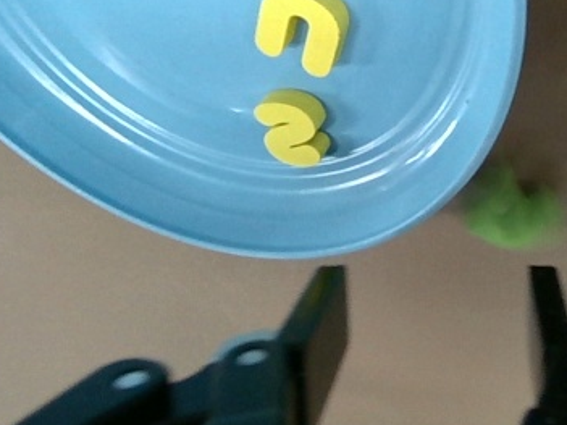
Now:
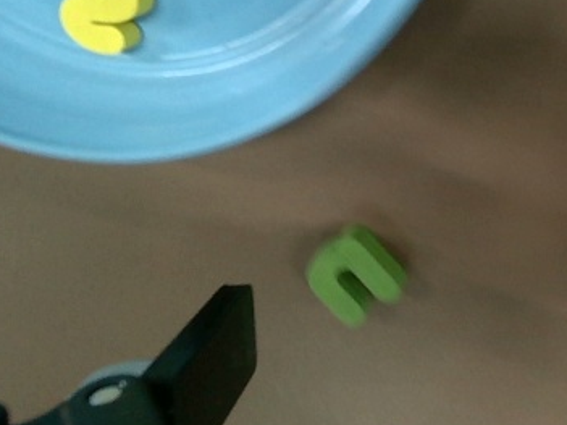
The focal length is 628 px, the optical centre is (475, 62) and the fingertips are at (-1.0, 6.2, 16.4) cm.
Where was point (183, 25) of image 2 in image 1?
[355, 118]
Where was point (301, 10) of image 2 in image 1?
[437, 76]
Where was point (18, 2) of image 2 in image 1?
[237, 146]
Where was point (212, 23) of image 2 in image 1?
[376, 109]
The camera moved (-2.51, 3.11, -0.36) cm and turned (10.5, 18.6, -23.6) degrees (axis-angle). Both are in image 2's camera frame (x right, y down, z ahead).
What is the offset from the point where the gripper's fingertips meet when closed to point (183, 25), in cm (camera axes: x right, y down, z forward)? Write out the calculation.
Match in image 1: (355, 118)
Lens distortion: small
Without the rotation = (355, 118) rotated by (-10.5, -18.6, 23.6) degrees = (78, 142)
Parallax in y = 142 − 25 = 117 px
Pixels from centre = 142 − 62 = 80 px
Depth = (focal length × move down − pixels from centre × move ahead) / parallax = (628 × 3.11 − 80 × (-0.36)) / 117 = (1953.08 − (-28.8)) / 117 = 1981.88 / 117 = 16.9 cm
Right of the camera = (x − centre x) × depth / focal length = (183 − 475) × 16.9 / 628 = -7.9 cm
Down from the camera = (y − centre y) × depth / focal length = (25 − 62) × 16.9 / 628 = -1.0 cm
From the fingertips = (right, down, depth) − fingertips = (-7.9, -1.0, 16.9) − (-1.0, 6.2, 16.4) = (-6.9, -7.2, 0.5) cm
If I closed now, would that point be between the fingertips? no
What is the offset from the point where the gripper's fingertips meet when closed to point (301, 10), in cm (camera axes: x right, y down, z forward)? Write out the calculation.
Match in image 1: (437, 76)
Lens distortion: small
Without the rotation = (437, 76) rotated by (-10.5, -18.6, 23.6) degrees = (195, 133)
Parallax in y = 133 − 10 = 123 px
Pixels from centre = 133 − 62 = 71 px
Depth = (focal length × move down − pixels from centre × move ahead) / parallax = (628 × 3.11 − 71 × (-0.36)) / 123 = (1953.08 − (-25.56)) / 123 = 1978.64 / 123 = 16.1 cm
Right of the camera = (x − centre x) × depth / focal length = (301 − 475) × 16.1 / 628 = -4.5 cm
Down from the camera = (y − centre y) × depth / focal length = (10 − 62) × 16.1 / 628 = -1.3 cm
From the fingertips = (right, down, depth) − fingertips = (-4.5, -1.3, 16.1) − (-1.0, 6.2, 16.4) = (-3.5, -7.5, -0.3) cm
If I closed now, would that point be between the fingertips? no
